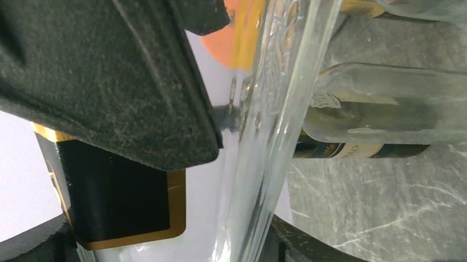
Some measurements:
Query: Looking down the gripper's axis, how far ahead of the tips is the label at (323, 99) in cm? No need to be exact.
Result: Approx. 10 cm
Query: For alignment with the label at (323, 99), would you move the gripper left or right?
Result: Right
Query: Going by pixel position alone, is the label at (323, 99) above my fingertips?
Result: Yes
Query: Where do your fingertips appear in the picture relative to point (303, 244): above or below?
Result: Above
